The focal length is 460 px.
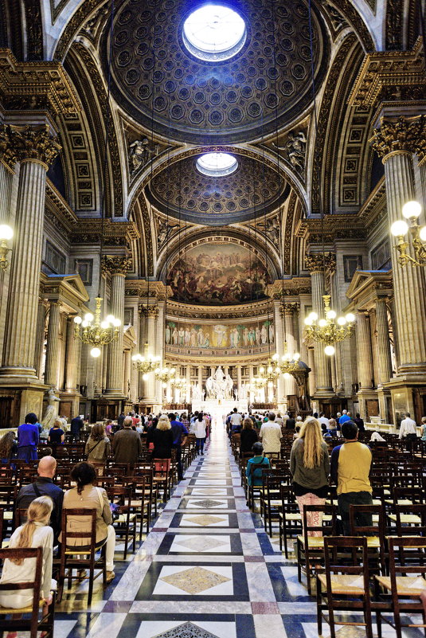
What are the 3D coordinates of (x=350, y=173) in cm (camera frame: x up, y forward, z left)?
(726, 2273, -687)

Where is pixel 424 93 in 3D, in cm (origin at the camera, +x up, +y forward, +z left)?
(669, 1355, -629)

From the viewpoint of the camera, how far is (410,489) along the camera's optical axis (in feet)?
17.5

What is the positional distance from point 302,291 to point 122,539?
96.3 feet

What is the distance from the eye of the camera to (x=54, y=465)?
441cm

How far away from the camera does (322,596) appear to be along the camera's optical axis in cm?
392

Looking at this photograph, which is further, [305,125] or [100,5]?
[305,125]

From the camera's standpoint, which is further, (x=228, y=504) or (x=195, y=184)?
(x=195, y=184)

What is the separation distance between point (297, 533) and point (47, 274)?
1541 cm

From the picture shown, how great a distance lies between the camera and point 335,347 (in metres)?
22.8

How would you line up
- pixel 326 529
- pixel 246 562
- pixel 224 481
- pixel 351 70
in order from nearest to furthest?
pixel 326 529, pixel 246 562, pixel 224 481, pixel 351 70

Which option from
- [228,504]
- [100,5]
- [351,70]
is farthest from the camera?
[351,70]

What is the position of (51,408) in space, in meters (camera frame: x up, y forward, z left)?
(-2.72, 13.91, 4.93)

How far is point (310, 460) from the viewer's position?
5.26m

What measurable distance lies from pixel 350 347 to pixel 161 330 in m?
18.1

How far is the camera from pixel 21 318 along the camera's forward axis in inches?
493

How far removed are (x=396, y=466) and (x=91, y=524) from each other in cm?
533

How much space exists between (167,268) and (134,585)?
34064 millimetres

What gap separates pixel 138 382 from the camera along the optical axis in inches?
1346

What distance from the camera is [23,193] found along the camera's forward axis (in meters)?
13.2

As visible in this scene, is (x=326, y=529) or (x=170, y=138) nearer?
(x=326, y=529)

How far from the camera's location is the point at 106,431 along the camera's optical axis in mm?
14430

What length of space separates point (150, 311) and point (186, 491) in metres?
26.0
